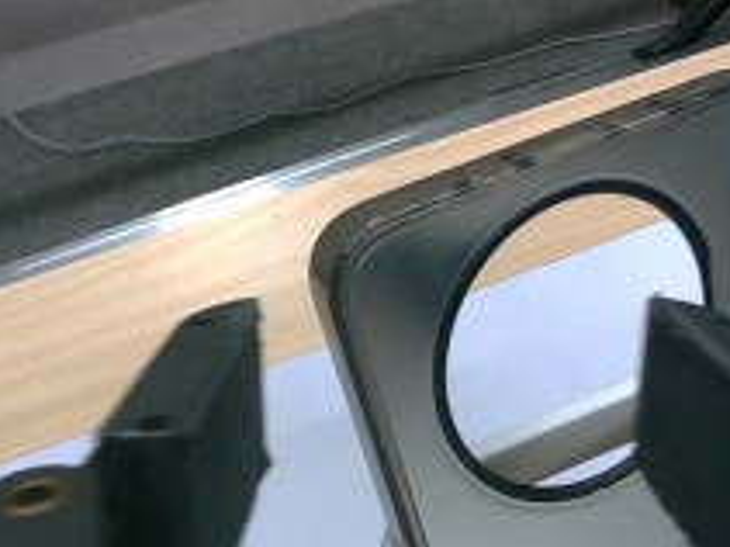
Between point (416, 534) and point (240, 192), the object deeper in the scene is point (240, 192).
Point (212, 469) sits 7.6 cm from the camera.
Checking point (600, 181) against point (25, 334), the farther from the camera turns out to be point (25, 334).
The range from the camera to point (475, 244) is 10.4 cm.
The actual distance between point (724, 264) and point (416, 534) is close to 6.1 cm.
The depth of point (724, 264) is 10.9 cm.
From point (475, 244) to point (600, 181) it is 2.1 cm.
